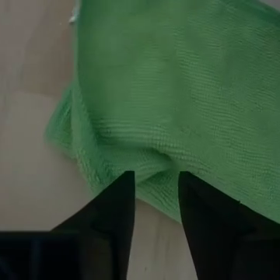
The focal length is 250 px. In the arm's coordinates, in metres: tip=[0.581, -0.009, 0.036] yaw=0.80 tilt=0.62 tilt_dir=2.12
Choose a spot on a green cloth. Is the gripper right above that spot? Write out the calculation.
Green cloth: pixel (214, 109)
Spot straight below the gripper: (147, 190)
Offset right in the picture ≈ 0.041 m
Offset up in the picture ≈ 0.048 m
Picture right, in the arm's axes = (cos(yaw), sin(yaw)) = (cos(0.80), sin(0.80)) = (0.697, 0.717)
Picture up, in the arm's axes = (-sin(yaw), cos(yaw)) = (-0.717, 0.697)
Move = offset right · picture right + offset up · picture up = 0.041 · (0.697, 0.717) + 0.048 · (-0.717, 0.697) = (-0.006, 0.063) m
Target = tip + move = (0.581, -0.009) + (-0.006, 0.063) = (0.575, 0.054) m
Length of the move = √((-0.006)² + 0.063²) = 0.063 m
Lined up (within 0.02 m)? 0.063 ≥ 0.02, so no
